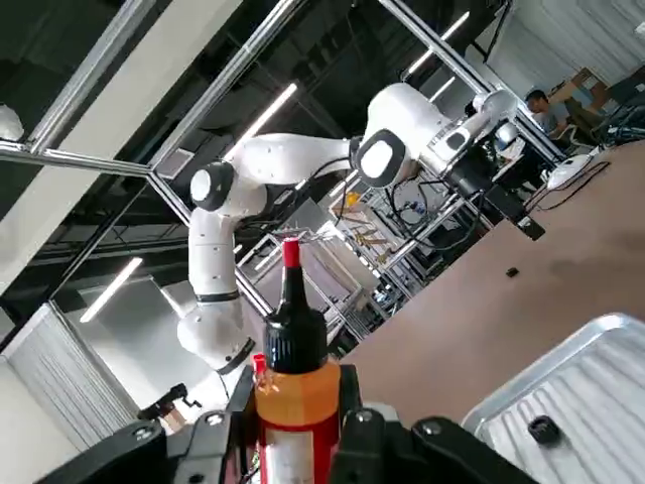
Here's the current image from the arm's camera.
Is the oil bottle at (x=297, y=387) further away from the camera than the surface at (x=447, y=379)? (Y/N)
N

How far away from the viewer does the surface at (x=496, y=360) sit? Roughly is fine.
Its depth is about 52 cm.

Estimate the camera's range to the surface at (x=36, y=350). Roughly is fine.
About 339 cm.

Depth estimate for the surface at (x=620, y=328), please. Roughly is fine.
The depth is 37 cm.

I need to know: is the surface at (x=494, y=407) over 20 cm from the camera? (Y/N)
Y

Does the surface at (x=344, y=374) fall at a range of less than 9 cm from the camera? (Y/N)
N

